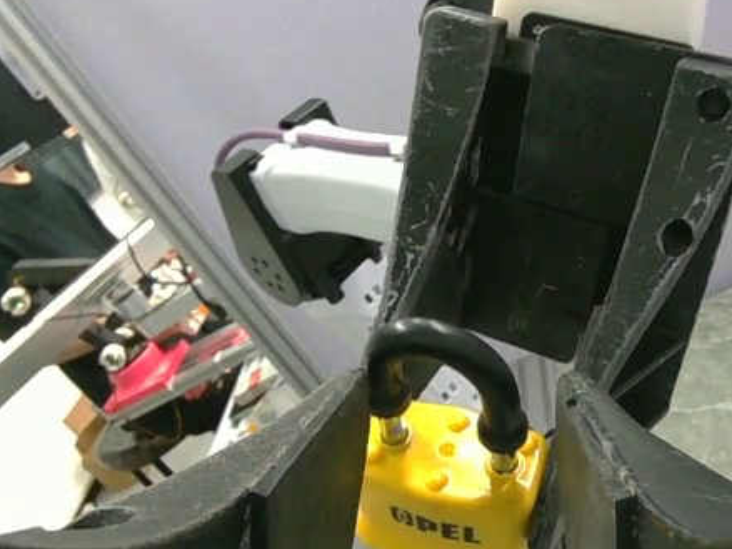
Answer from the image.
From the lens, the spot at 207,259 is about 89 cm away.
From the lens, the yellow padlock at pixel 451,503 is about 16 cm away.
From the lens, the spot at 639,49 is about 18 cm away.
